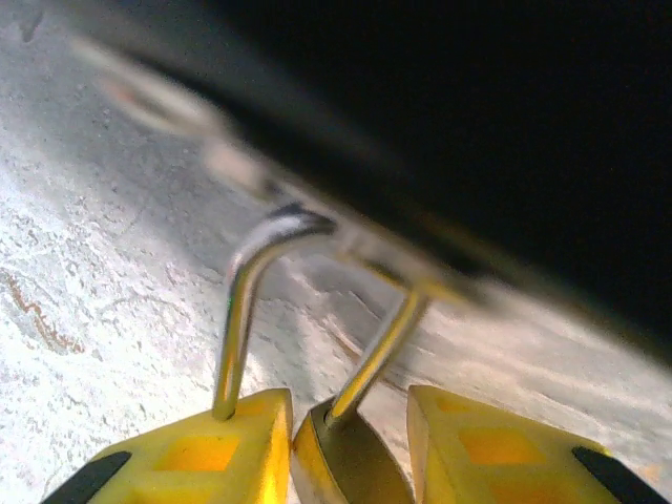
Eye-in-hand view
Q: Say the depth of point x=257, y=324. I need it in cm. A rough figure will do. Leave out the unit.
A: 10
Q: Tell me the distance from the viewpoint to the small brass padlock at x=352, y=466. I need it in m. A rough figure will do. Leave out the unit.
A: 0.08
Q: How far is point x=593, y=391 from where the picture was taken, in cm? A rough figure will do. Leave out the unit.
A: 9
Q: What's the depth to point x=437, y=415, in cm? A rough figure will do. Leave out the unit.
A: 7
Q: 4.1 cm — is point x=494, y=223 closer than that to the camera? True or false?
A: False.
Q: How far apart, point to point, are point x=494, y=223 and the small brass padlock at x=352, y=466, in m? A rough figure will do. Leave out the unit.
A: 0.06
